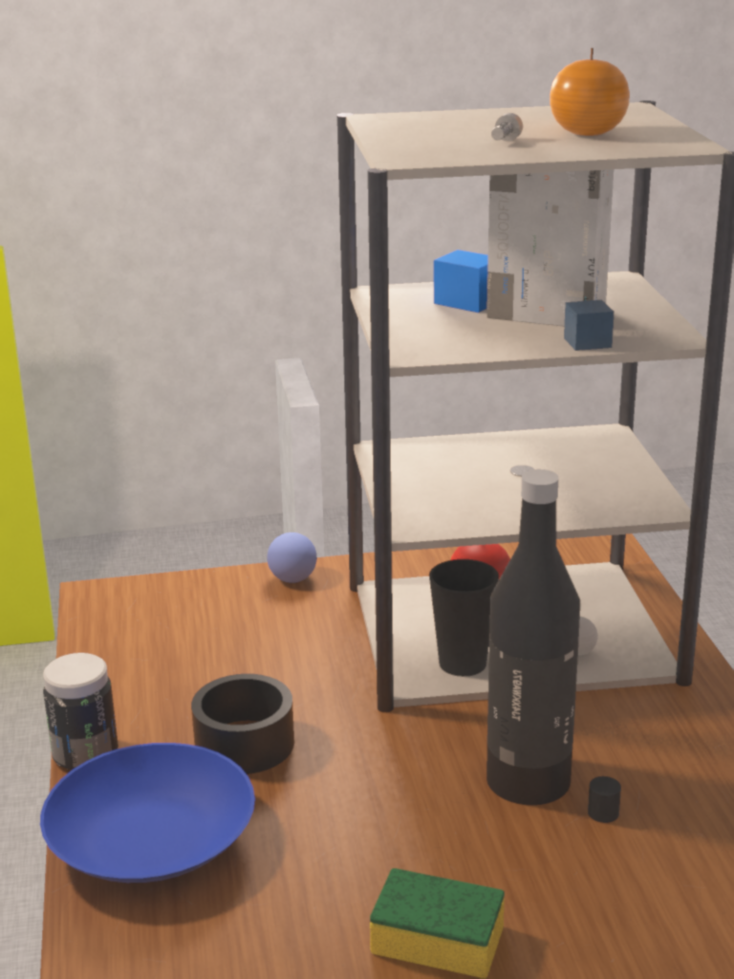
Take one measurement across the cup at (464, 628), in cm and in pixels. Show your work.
Physical size: about 11.7 cm
Opposite edges: (464, 558), (464, 676)
Apparent size = 676 - 558 = 118 px
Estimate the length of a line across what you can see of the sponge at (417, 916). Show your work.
Physical size: about 9.8 cm
Opposite edges: (373, 907), (500, 935)
Apparent size = sqrt((500 - 373)^2 + (935 - 907)^2) = 130 px
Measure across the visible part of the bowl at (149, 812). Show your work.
Physical size: about 17.8 cm
Opposite edges: (40, 828), (253, 797)
Apparent size = sqrt((253 - 40)^2 + (828 - 797)^2) = 215 px
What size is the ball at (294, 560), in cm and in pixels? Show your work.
Physical size: about 5.5 cm
Opposite edges: (274, 539), (308, 574)
Apparent size = sqrt((308 - 274)^2 + (574 - 539)^2) = 49 px
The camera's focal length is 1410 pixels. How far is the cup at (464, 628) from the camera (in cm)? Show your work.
Depth = focal length * physical size / apparent size = 1410 * 11.7 / 118 = 139.8 cm
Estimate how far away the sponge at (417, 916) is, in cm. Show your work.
Depth = focal length * physical size / apparent size = 1410 * 9.8 / 130 = 106.3 cm
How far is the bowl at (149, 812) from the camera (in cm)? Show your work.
Depth = focal length * physical size / apparent size = 1410 * 17.8 / 215 = 116.7 cm
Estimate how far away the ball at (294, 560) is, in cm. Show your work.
Depth = focal length * physical size / apparent size = 1410 * 5.5 / 49 = 158.3 cm
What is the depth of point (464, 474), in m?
1.429
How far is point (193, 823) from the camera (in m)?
1.216
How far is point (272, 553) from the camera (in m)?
1.579
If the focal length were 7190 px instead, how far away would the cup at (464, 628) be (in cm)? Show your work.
Depth = focal length * physical size / apparent size = 7190 * 11.7 / 118 = 712.9 cm
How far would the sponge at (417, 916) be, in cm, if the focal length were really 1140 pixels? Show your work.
Depth = focal length * physical size / apparent size = 1140 * 9.8 / 130 = 85.9 cm
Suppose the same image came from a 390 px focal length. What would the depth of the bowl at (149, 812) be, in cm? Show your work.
Depth = focal length * physical size / apparent size = 390 * 17.8 / 215 = 32.3 cm
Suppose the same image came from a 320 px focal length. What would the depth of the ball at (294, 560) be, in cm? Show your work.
Depth = focal length * physical size / apparent size = 320 * 5.5 / 49 = 35.9 cm
